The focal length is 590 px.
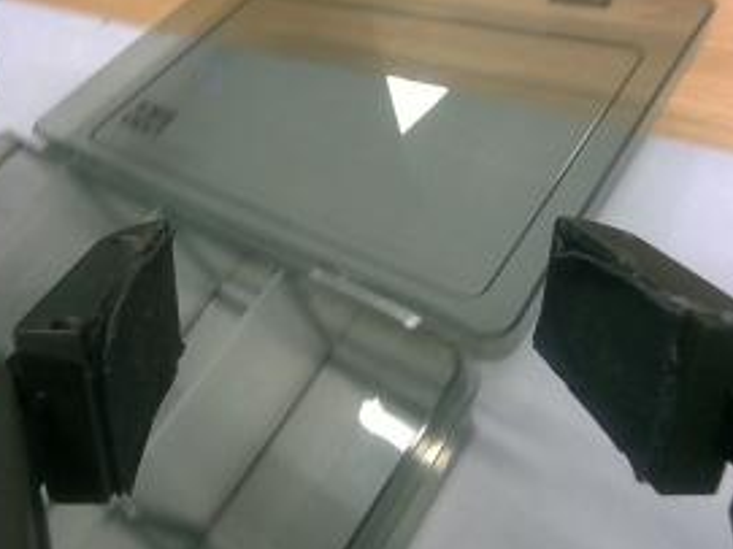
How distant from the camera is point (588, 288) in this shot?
8.4 centimetres

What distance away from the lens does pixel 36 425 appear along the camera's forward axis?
6.9 centimetres

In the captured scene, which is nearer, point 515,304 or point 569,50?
point 515,304

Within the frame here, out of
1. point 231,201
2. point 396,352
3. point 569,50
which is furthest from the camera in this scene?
point 569,50

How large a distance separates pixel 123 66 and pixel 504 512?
0.273 meters

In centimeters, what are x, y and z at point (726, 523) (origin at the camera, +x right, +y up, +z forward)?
(7.5, -5.2, 12.8)

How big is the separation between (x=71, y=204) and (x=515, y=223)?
0.144 m

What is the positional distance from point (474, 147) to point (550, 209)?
0.119 ft

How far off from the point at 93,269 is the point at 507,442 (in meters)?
0.107

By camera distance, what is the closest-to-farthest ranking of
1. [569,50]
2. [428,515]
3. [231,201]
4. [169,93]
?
[428,515]
[231,201]
[569,50]
[169,93]

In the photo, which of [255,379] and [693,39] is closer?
[255,379]

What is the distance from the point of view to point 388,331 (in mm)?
168

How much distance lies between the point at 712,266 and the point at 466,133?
8.6 centimetres

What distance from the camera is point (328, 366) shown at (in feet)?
0.553

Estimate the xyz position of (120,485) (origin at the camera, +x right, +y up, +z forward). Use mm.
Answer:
(-33, -29, 77)

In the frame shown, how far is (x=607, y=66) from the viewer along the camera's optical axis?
0.233 metres

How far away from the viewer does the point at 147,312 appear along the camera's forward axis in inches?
3.46

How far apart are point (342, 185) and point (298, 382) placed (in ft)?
0.249

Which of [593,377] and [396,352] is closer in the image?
[593,377]

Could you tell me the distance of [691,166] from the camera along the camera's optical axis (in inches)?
6.97

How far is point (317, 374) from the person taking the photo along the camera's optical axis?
0.168 m

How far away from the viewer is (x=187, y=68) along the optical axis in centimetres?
27.4

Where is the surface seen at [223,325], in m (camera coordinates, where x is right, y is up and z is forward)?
(-0.046, -0.017, 0.186)
